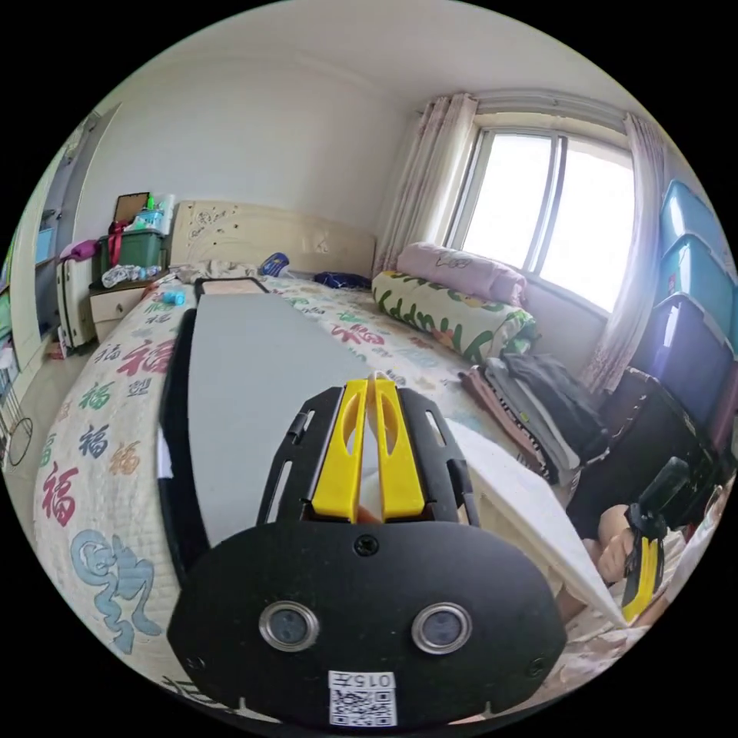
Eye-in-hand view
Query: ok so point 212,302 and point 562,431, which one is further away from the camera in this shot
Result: point 212,302
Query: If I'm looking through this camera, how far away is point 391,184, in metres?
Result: 3.43
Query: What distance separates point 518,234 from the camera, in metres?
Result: 2.43
